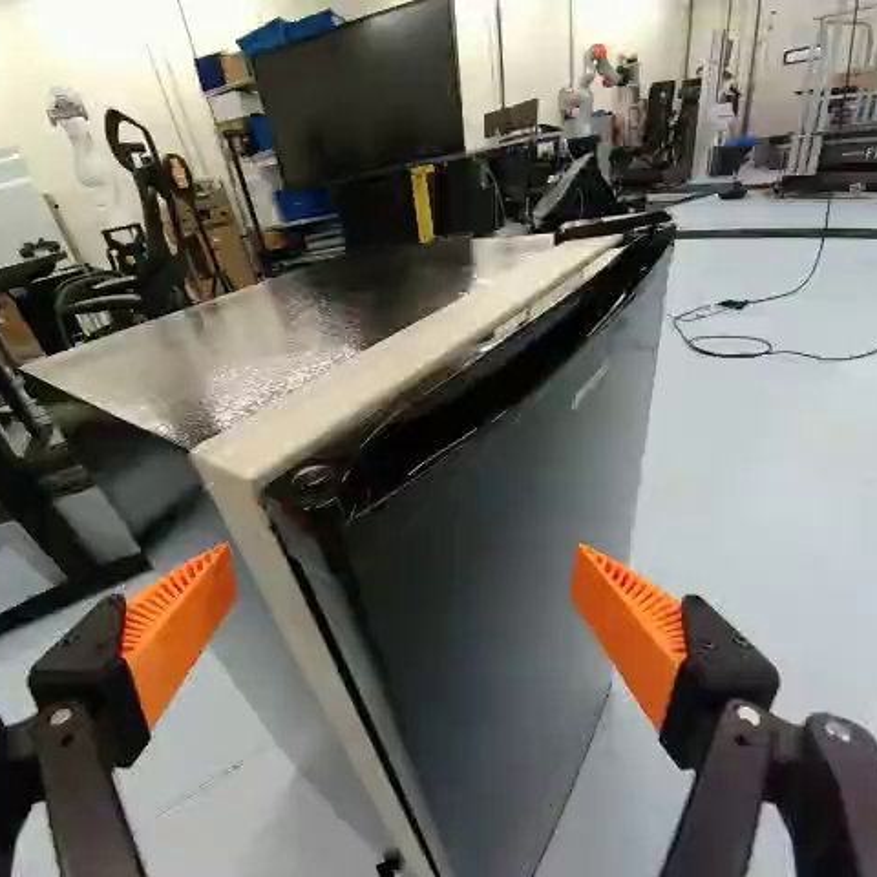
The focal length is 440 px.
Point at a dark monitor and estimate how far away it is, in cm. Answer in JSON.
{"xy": [362, 99], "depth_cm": 332.8}
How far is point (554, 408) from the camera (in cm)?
26.9
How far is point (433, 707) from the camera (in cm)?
24.0
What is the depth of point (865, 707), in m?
0.719
